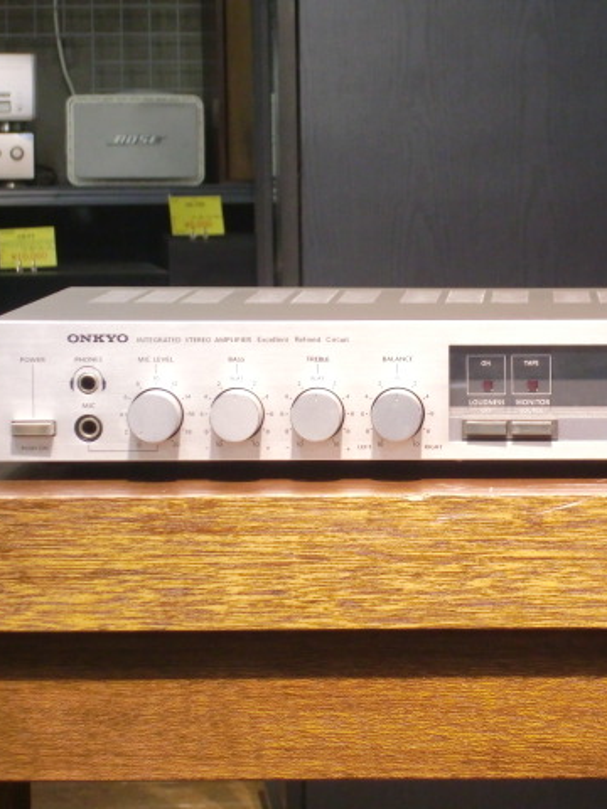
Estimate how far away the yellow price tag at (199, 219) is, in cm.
563.0
